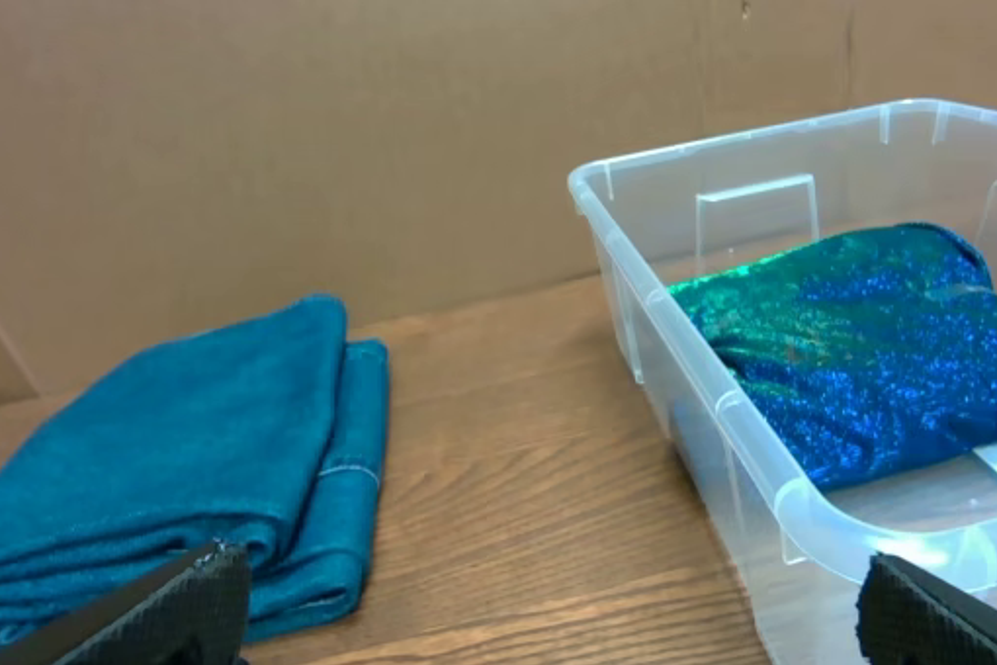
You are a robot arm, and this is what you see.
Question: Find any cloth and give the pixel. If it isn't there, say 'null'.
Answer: (904,343)

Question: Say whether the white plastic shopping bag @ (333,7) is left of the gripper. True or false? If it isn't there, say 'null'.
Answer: null

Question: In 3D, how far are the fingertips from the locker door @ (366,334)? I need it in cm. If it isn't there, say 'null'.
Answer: null

